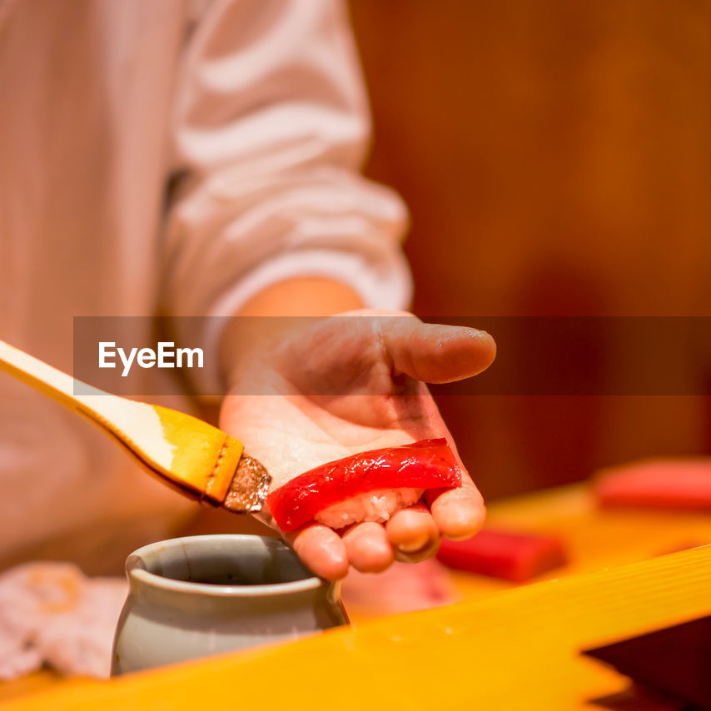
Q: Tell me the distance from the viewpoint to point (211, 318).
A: Point (211, 318) sits about 23.6 inches away.
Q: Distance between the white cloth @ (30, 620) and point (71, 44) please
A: About 12.7 inches apart.
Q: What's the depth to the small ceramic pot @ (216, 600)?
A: 12.0 inches.
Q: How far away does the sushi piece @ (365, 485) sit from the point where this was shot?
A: About 14.3 inches from the camera.
